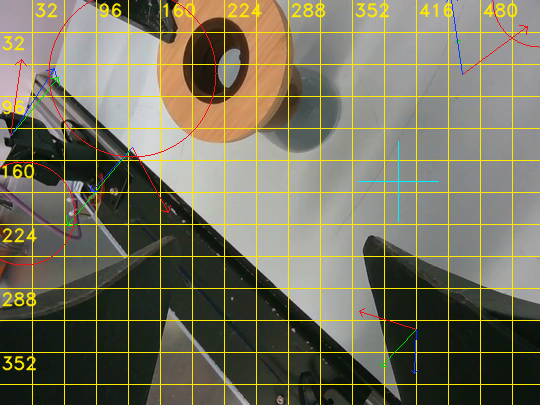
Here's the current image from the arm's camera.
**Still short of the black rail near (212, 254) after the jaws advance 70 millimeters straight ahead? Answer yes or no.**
yes

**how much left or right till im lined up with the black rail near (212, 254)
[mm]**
left by 81 millimeters

